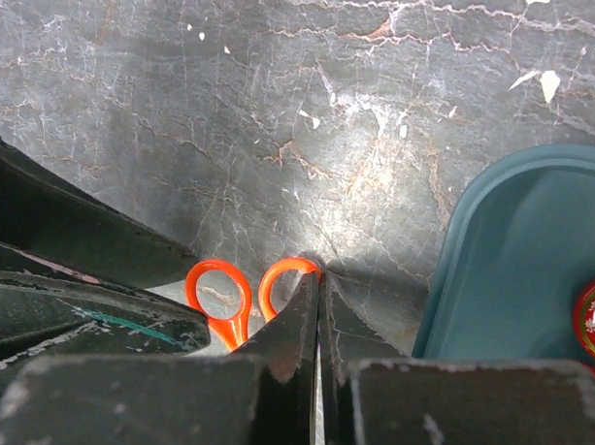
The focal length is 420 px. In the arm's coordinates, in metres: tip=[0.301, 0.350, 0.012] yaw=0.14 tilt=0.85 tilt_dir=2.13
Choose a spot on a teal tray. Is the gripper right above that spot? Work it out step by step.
Teal tray: pixel (573, 212)
Spot straight below the gripper: (324, 278)
Offset right in the image ~ 0.076 m
Offset up in the image ~ 0.027 m
Image right, in the arm's axes = (cos(yaw), sin(yaw)) = (cos(0.14), sin(0.14)) = (0.990, 0.140)
Image up, in the arm's axes = (-sin(yaw), cos(yaw)) = (-0.140, 0.990)
Move = offset right * image right + offset up * image up = 0.076 * (0.990, 0.140) + 0.027 * (-0.140, 0.990) = (0.071, 0.037) m
New position = tip + move = (0.301, 0.350) + (0.071, 0.037) = (0.372, 0.387) m
Distance to move = sqrt(0.071**2 + 0.037**2) = 0.080 m
Lined up (within 0.02 m)? 0.080 >= 0.02, so no
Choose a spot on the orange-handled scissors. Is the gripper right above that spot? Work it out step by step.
Orange-handled scissors: pixel (230, 329)
Spot straight below the gripper: (324, 278)
Offset right in the image ~ -0.043 m
Offset up in the image ~ -0.026 m
Image right, in the arm's axes = (cos(yaw), sin(yaw)) = (cos(0.14), sin(0.14)) = (0.990, 0.140)
Image up, in the arm's axes = (-sin(yaw), cos(yaw)) = (-0.140, 0.990)
Move = offset right * image right + offset up * image up = -0.043 * (0.990, 0.140) + (-0.026) * (-0.140, 0.990) = (-0.039, -0.032) m
New position = tip + move = (0.301, 0.350) + (-0.039, -0.032) = (0.262, 0.318) m
Distance to move = sqrt((-0.039)**2 + (-0.032)**2) = 0.050 m
Lined up (within 0.02 m)? 0.050 >= 0.02, so no
